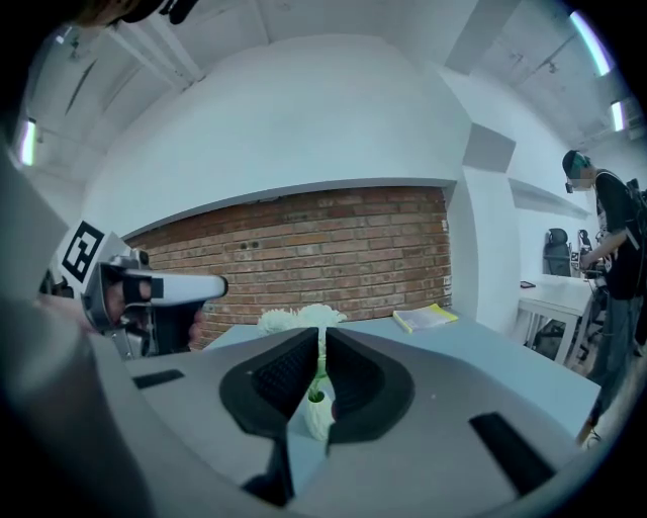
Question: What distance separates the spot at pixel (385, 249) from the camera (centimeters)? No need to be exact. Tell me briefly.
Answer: 73 centimeters, roughly.

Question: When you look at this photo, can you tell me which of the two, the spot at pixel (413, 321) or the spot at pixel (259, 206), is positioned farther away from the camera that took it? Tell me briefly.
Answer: The spot at pixel (259, 206).

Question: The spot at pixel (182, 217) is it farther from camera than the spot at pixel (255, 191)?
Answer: yes

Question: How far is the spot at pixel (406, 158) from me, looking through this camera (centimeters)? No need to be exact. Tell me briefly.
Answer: The camera is 59 centimeters from the spot at pixel (406, 158).

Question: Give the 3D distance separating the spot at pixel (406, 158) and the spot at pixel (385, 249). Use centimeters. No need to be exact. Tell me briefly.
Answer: About 45 centimeters apart.

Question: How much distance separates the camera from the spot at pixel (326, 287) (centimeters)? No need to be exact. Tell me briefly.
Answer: About 75 centimeters.

